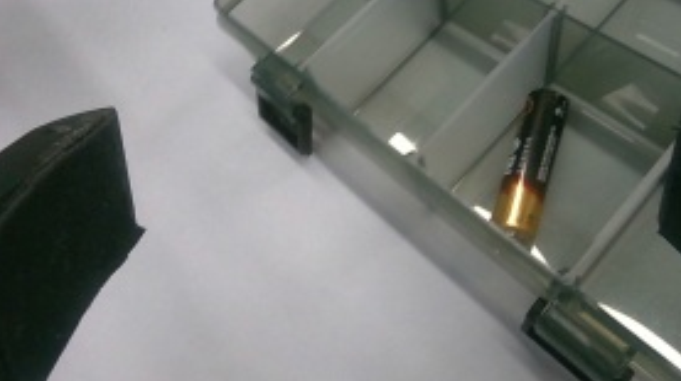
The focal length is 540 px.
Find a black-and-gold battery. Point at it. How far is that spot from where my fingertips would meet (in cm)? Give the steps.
Where the fingertips would meet: pixel (397, 166), depth: about 11.2 cm
Black-and-gold battery: pixel (534, 146), depth: about 16.9 cm
Ahead = object depth - fingertip depth = 16.9 - 11.2 = 5.7 cm
Right of the fingertips: about 4.8 cm
Down from the fingertips: about -0.3 cm
Total distance = sqrt(ahead^2 + right^2 + down^2) = sqrt(5.7^2 + 4.8^2 + (-0.3)^2) = 7.5 cm
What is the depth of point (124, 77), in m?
0.239
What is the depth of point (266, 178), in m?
0.200
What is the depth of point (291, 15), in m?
0.216
